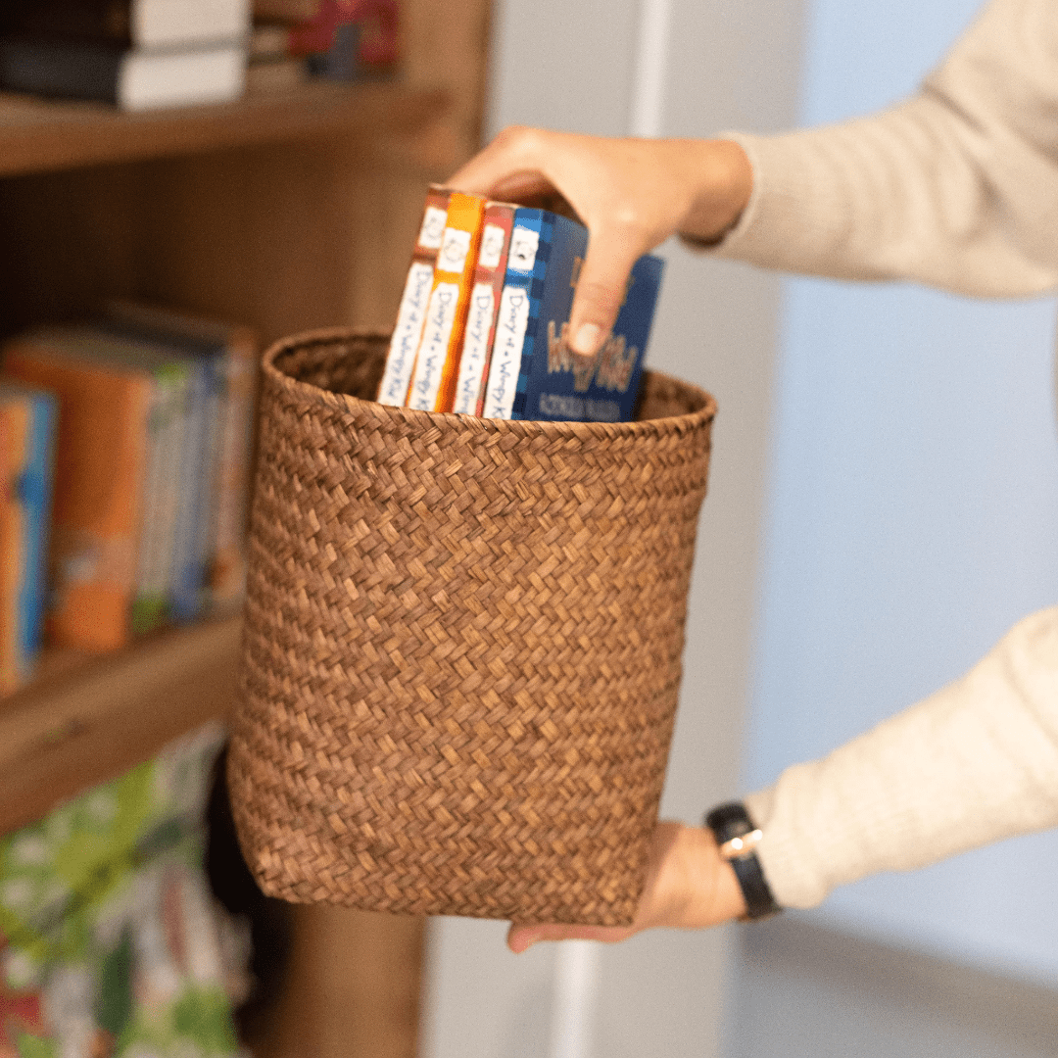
Would you say the woven seagrass basket is wider than 32 cm? Format: JSON Answer: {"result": false}
Would you say the wristwatch is wider than 5 cm? Format: JSON Answer: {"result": false}
what length is the basket rim
I need it in centimeters. Format: JSON Answer: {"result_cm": 22.1}
Can you tell me which is farther away, the wristwatch or the basket rim? Format: JSON Answer: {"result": "wristwatch"}
